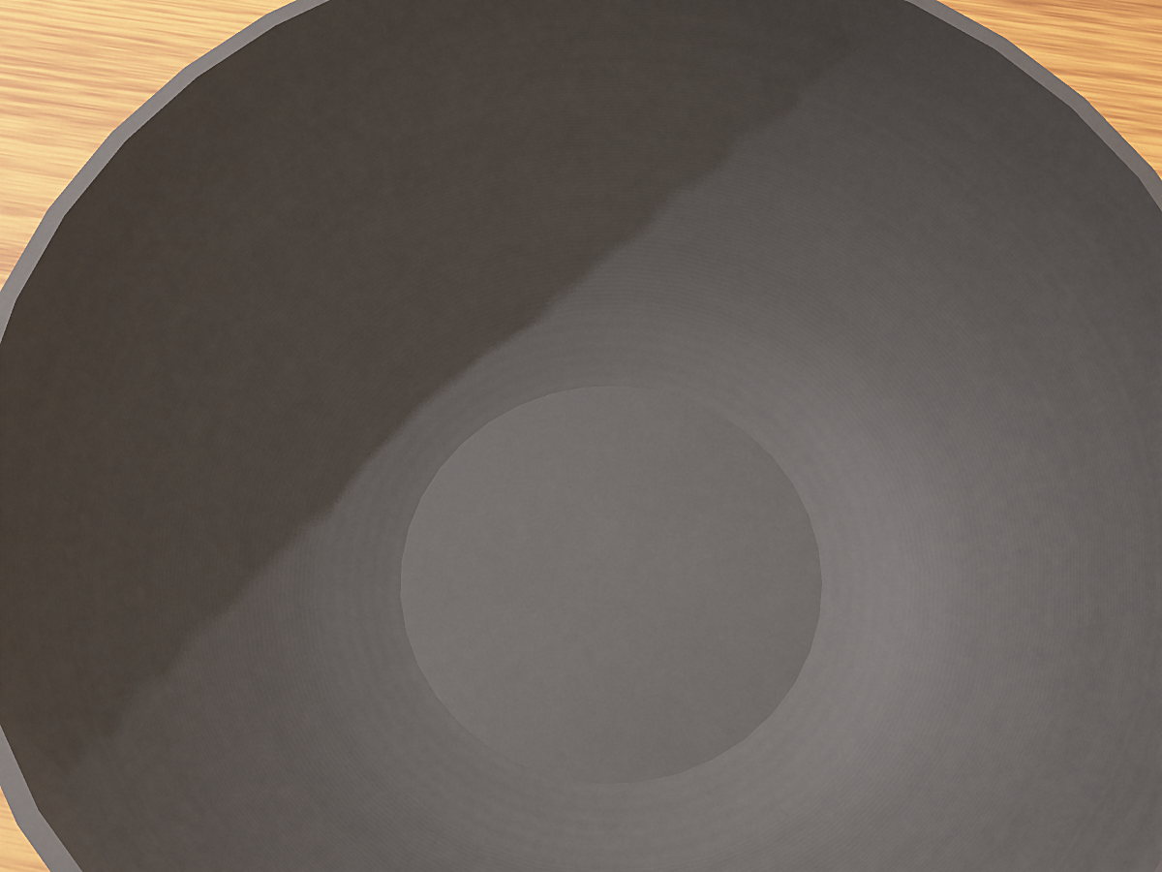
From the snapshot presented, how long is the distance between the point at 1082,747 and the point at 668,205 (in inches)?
4.82

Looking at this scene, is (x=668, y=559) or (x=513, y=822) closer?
(x=513, y=822)

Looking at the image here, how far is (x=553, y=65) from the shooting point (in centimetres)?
26.5

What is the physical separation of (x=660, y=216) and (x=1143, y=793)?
135mm

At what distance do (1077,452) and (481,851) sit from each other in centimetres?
11.7

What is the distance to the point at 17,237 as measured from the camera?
0.987ft

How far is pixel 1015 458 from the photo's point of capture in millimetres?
250

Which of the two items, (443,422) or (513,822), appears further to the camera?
(443,422)

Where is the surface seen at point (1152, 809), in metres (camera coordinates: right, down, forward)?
(0.076, 0.049, 0.194)

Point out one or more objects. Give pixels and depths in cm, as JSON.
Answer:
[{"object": "bowl", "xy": [590, 453], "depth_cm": 27.3}]

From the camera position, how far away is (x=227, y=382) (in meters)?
0.257

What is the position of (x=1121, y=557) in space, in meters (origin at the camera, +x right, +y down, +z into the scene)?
(0.085, 0.019, 0.229)

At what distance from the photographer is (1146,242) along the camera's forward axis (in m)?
0.226

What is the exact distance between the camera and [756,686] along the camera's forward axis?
25.3 centimetres

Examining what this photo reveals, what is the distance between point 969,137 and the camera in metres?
0.248

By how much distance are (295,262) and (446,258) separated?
29mm

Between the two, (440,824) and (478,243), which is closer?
(440,824)

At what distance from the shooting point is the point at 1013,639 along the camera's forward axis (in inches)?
9.42
